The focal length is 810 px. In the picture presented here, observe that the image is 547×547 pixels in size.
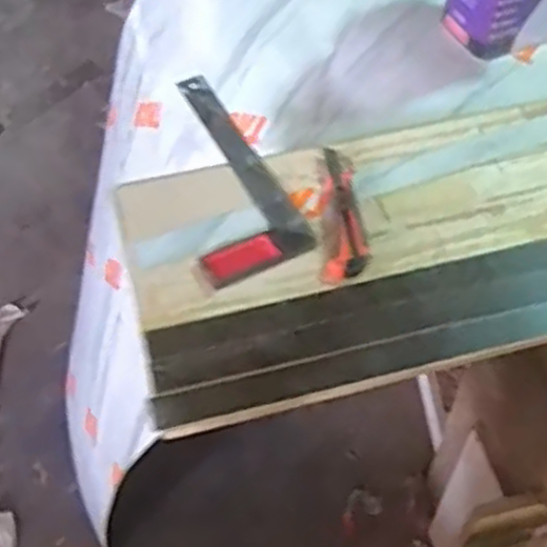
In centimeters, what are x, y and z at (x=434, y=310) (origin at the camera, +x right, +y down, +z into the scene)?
(16.6, 3.8, 82.5)

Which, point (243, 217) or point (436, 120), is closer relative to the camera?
point (243, 217)

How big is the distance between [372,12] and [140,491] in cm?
98.9

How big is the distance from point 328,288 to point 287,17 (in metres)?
0.54

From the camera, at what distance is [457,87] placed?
103.3cm

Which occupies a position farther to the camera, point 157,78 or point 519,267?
point 157,78

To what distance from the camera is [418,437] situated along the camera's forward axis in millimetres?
1580

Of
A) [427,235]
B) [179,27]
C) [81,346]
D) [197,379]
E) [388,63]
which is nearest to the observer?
[197,379]

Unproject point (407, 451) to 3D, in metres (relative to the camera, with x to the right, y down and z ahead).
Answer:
(0.264, 0.351, 1.577)

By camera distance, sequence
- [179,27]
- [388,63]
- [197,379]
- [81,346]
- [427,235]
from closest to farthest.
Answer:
[197,379] < [427,235] < [388,63] < [179,27] < [81,346]

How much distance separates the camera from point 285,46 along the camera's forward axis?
1.21 metres

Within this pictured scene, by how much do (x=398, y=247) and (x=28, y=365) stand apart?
1.20m

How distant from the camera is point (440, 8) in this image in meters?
1.13

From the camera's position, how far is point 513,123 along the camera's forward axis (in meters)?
0.99

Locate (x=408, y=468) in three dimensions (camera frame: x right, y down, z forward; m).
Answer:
(0.265, 0.382, 1.567)

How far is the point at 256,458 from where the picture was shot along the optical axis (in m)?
1.60

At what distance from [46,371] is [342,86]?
1051 millimetres

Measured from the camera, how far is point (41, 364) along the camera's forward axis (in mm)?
1831

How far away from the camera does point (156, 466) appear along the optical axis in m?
1.59

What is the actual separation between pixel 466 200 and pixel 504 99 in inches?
7.38

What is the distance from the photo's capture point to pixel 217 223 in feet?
2.90

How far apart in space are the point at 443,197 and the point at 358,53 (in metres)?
0.32

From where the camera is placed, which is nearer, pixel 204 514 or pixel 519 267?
pixel 519 267
